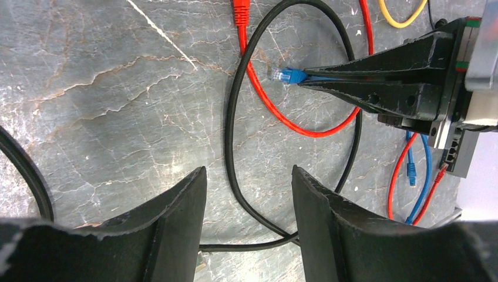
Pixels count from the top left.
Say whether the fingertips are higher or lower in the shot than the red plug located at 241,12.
In the shot, the fingertips appear lower than the red plug located at 241,12.
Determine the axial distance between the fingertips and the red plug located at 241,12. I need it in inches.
Something like 5 inches.
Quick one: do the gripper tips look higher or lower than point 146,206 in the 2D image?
In the 2D image, the gripper tips appear higher than point 146,206.
